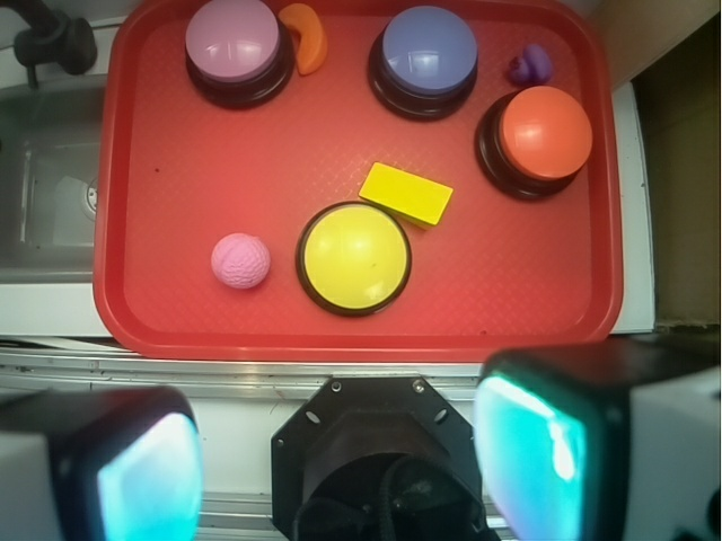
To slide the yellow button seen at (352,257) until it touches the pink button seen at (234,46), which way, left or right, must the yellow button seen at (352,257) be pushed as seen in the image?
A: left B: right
A
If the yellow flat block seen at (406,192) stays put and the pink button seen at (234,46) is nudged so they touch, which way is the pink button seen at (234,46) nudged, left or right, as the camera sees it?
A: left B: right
B
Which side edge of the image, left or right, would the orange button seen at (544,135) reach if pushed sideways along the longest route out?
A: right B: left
B
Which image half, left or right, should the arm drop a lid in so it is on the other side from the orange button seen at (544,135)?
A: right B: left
B
